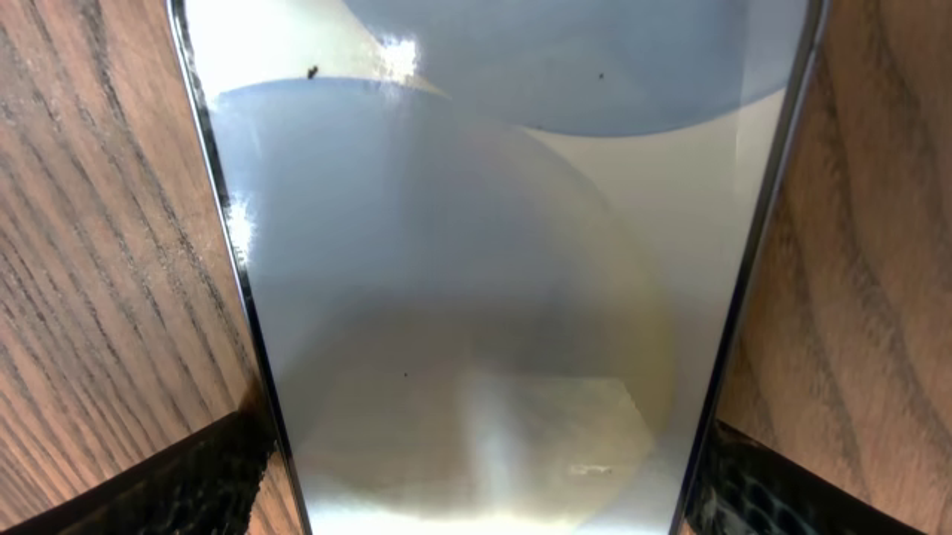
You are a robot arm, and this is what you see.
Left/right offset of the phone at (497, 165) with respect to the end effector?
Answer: 4 mm right.
